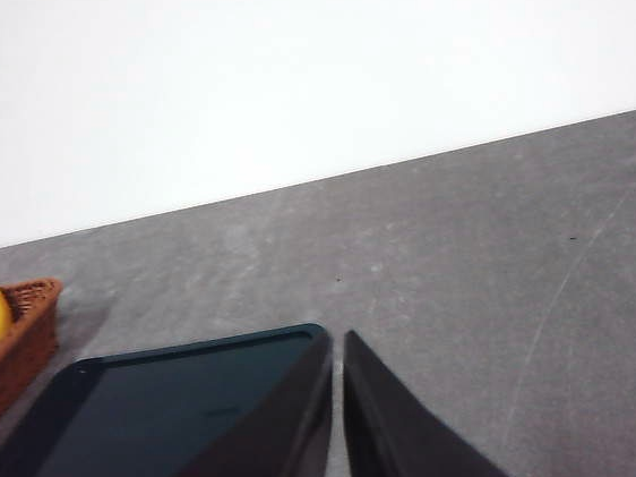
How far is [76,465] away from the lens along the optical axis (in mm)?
393

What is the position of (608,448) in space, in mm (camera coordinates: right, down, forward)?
(163, 118, 286)

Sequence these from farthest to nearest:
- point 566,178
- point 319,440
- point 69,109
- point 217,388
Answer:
point 69,109 → point 566,178 → point 217,388 → point 319,440

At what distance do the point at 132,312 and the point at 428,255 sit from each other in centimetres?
32.6

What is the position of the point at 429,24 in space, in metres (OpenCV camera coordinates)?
(0.139, -0.267, 0.629)

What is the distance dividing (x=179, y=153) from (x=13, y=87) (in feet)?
0.806

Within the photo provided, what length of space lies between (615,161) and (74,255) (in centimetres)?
72.4

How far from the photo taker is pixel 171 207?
80.1 centimetres

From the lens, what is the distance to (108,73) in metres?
0.709

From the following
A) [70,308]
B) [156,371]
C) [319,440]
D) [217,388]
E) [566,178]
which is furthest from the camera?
[70,308]

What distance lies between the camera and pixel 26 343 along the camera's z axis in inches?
19.40

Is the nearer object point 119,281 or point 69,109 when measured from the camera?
point 119,281

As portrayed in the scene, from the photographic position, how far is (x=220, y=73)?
69.0cm

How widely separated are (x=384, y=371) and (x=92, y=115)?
0.752 metres

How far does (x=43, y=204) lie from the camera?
82.4cm

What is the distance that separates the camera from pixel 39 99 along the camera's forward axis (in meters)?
0.739

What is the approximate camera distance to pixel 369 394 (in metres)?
0.090

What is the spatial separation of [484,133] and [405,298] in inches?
13.31

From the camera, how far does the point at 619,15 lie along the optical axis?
598 millimetres

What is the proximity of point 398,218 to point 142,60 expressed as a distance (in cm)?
41.0

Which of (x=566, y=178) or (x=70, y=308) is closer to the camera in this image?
(x=566, y=178)

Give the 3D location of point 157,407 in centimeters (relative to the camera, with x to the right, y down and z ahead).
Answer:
(-12.9, 13.6, 42.3)
